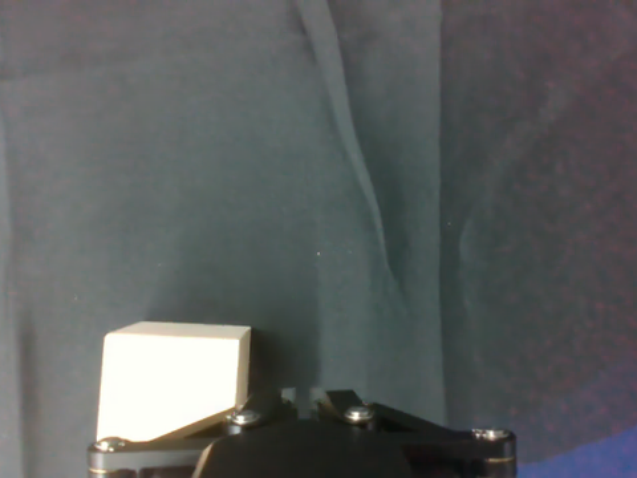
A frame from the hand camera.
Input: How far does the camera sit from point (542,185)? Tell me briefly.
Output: Looks like 330 millimeters.
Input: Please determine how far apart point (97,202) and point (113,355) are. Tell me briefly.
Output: Roughly 98 millimeters.
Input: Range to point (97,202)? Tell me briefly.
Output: I'd estimate 325 millimeters.
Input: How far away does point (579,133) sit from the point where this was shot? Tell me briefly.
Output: That's 332 millimeters.
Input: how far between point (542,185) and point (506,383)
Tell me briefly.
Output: Estimated: 109 millimeters.
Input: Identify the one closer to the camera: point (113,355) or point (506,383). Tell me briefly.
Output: It's point (113,355).
